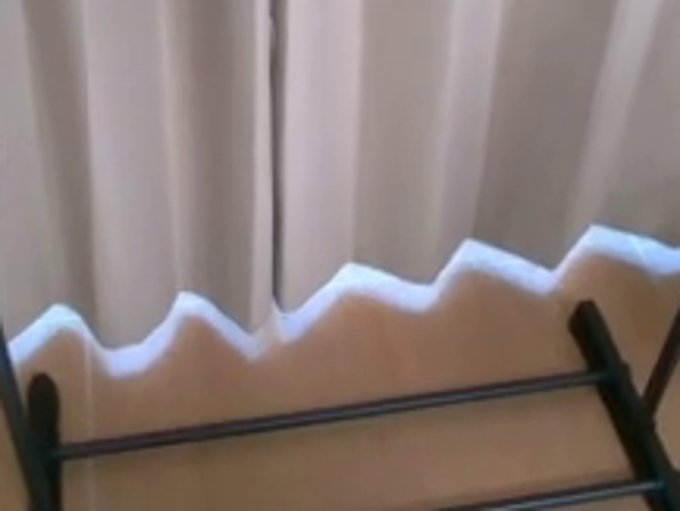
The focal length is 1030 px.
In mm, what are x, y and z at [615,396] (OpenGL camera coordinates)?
(357, -181, -1389)

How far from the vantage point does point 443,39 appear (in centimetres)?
115.2

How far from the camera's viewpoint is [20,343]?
4.698 ft

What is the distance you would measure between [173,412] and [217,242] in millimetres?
236

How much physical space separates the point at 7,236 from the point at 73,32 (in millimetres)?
357

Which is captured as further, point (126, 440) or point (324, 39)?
point (126, 440)

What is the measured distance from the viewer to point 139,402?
137.7 centimetres

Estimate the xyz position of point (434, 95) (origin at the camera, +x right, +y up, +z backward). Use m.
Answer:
(0.108, 0.190, -1.218)

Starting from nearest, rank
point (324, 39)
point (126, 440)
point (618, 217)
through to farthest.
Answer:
point (324, 39), point (126, 440), point (618, 217)

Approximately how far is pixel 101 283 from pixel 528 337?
59.5 centimetres

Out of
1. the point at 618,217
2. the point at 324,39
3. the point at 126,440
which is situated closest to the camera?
the point at 324,39

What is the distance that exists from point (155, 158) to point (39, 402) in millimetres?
371

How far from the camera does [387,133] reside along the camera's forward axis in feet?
4.24

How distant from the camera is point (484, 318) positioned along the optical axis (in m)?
1.50

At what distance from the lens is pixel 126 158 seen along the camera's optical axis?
1.20 metres

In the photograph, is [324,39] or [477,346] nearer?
[324,39]

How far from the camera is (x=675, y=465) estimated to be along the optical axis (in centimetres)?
135.1

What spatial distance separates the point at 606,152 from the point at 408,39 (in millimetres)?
376

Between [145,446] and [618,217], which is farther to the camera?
[618,217]

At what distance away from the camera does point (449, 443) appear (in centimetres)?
135.5

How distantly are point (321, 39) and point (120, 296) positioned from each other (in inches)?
18.12

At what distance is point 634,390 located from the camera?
1375 mm

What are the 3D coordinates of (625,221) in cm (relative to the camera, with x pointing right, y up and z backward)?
(41.7, 5.4, -155.2)
